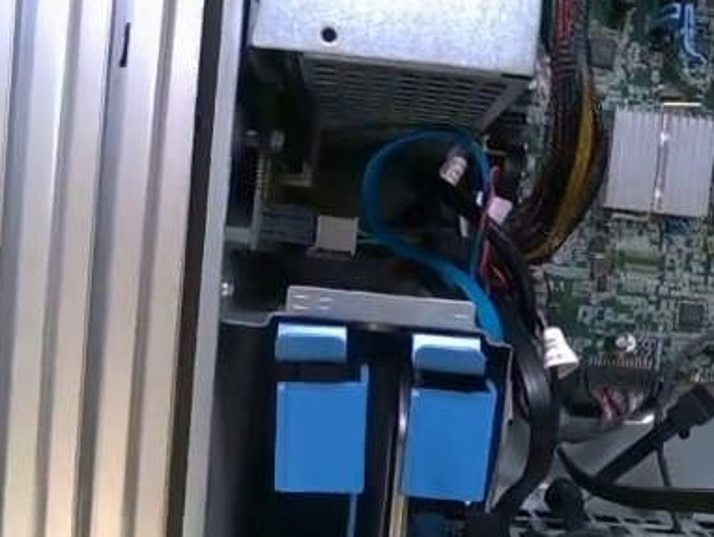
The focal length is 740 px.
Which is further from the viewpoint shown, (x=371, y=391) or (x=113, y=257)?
(x=113, y=257)

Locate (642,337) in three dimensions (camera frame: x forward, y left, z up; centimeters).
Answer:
(30.7, -12.1, -2.9)

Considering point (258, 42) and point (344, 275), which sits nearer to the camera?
point (258, 42)

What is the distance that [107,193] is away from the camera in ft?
1.067

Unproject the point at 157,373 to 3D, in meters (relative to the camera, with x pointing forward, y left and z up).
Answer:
(0.325, 0.087, -0.046)

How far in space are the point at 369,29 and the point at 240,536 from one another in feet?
0.546

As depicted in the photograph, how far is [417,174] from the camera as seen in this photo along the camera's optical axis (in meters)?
0.247

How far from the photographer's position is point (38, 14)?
1.067 feet

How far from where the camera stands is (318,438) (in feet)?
0.559

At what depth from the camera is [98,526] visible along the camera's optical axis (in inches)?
12.73

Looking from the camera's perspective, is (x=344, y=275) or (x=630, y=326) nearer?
(x=344, y=275)

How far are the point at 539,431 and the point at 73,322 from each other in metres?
0.212

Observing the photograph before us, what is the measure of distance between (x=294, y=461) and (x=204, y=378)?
0.030 metres

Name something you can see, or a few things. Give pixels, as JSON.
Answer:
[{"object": "blue wire", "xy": [374, 195]}]

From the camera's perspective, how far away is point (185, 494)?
15.8 centimetres

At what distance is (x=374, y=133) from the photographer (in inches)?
9.49

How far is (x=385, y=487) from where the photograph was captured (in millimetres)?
181

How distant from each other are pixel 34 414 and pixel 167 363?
0.061 meters
